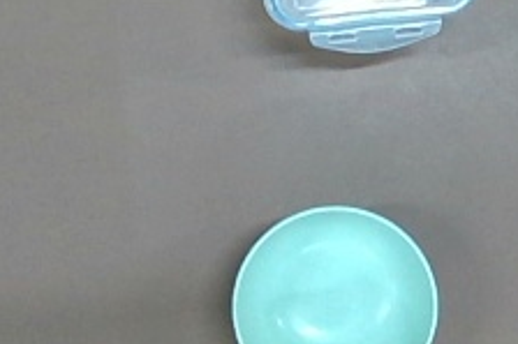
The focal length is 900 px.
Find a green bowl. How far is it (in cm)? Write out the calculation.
Pixel: (336, 287)
Opposite edges: (232, 307), (438, 307)
Size in the image = 438 - 232 = 206 px
True size ≈ 13.9 cm
Distance = focal length * true size / size in the image = 900 * 13.9 / 206 = 60.7 cm
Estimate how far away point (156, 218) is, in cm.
61.7
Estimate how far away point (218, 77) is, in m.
0.61
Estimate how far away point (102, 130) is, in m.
0.61
